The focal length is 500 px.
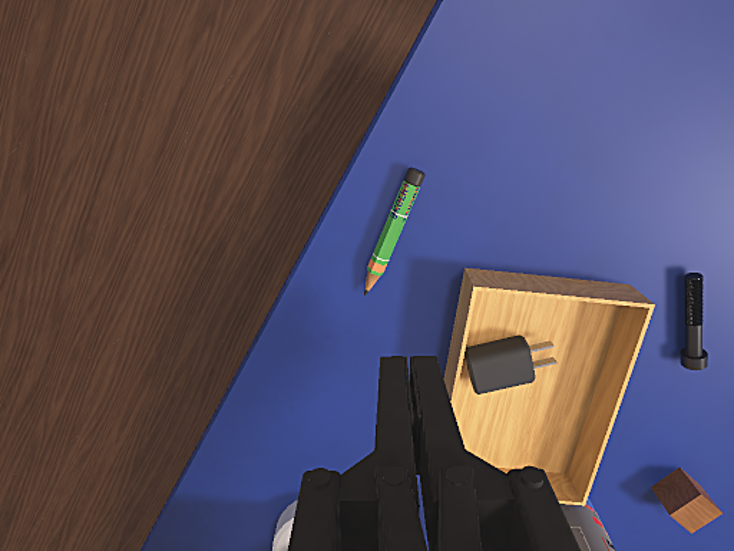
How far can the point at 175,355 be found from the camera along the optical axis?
3.902ft

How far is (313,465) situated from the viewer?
0.38m

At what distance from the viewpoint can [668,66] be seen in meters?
0.28

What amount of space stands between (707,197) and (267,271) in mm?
912

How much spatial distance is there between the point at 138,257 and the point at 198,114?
345 millimetres

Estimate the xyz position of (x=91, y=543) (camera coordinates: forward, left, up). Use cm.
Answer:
(142.0, 78.2, -75.8)

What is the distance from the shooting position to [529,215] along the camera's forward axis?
30.8 centimetres

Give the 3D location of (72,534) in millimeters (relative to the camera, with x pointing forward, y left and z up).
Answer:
(1408, 828, -727)

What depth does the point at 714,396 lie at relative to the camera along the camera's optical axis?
35.5cm

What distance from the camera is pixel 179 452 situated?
1.30 m

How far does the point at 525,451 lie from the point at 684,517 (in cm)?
12.1

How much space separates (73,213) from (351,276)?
3.178ft

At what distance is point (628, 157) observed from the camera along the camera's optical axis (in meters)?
0.29

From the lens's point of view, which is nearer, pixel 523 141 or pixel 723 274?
pixel 523 141

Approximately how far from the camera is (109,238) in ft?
3.56

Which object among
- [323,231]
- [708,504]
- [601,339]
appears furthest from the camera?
[708,504]

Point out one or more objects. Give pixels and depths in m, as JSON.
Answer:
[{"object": "block", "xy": [685, 500], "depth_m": 0.360}, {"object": "tray", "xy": [562, 393], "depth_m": 0.352}, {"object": "bolt", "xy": [694, 325], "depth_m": 0.322}, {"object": "charger", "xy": [503, 363], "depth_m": 0.320}, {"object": "pencil", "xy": [393, 225], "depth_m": 0.301}]

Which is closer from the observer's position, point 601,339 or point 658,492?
point 601,339
